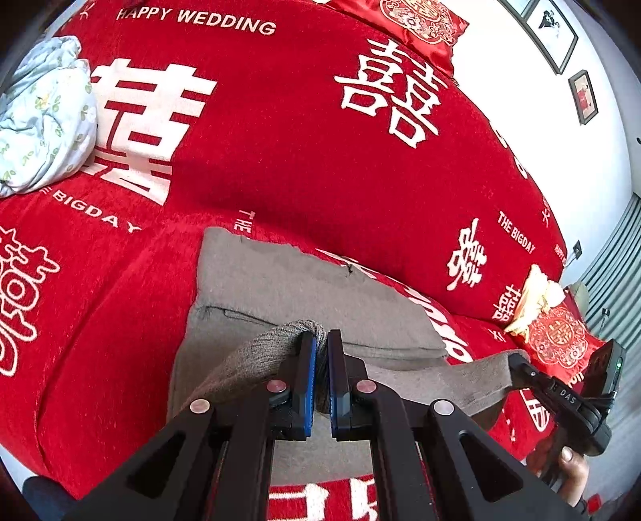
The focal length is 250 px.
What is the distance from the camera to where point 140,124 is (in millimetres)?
319

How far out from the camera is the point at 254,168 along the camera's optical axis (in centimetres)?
40.4

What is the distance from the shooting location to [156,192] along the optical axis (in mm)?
403

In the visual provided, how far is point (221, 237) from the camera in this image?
32.8 cm

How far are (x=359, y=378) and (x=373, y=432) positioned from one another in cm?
2.4

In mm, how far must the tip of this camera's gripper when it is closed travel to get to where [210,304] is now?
157

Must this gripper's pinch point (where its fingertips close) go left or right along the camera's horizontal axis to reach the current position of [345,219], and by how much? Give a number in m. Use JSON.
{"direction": "right", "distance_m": 0.046}

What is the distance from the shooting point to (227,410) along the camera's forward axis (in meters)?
0.07

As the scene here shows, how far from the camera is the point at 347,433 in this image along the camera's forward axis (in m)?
0.07

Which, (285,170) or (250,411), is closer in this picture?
(250,411)

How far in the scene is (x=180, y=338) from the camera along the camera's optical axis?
21.0cm

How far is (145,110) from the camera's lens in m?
0.31

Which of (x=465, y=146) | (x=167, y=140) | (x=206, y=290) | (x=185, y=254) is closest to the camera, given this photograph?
(x=206, y=290)

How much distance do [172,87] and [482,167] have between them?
76.0 cm

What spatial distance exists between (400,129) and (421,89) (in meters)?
0.12

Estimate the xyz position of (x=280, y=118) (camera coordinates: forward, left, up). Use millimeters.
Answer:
(391, 79, 290)

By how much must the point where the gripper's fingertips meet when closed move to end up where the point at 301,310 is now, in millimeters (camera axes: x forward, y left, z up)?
(173, 27, -11)

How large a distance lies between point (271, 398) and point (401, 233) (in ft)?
1.64

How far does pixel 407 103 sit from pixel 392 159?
0.14 metres

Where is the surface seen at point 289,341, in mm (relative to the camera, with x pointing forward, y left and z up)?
(116, 16, -33)

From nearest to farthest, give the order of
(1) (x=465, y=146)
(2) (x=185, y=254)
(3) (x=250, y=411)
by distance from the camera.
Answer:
(3) (x=250, y=411) < (2) (x=185, y=254) < (1) (x=465, y=146)

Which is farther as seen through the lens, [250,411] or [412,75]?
[412,75]

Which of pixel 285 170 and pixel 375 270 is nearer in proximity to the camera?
pixel 285 170

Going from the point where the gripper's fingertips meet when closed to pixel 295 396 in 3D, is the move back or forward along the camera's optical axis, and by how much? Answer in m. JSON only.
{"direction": "back", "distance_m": 0.057}

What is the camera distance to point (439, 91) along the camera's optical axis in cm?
41.2

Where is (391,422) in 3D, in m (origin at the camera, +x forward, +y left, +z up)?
(0.060, -0.020, -0.043)

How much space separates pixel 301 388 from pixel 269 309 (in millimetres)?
201
